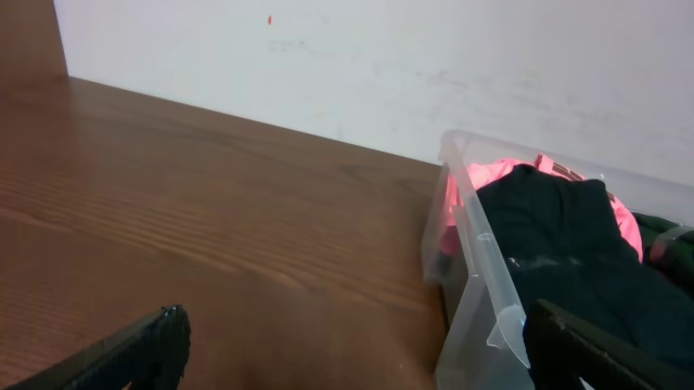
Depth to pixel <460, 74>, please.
approximately 53.6 centimeters
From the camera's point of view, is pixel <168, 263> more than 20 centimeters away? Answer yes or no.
yes
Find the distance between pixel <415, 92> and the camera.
approximately 55.8 centimeters
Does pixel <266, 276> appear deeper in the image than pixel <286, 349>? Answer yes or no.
yes
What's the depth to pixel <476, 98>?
approximately 55.1 centimeters
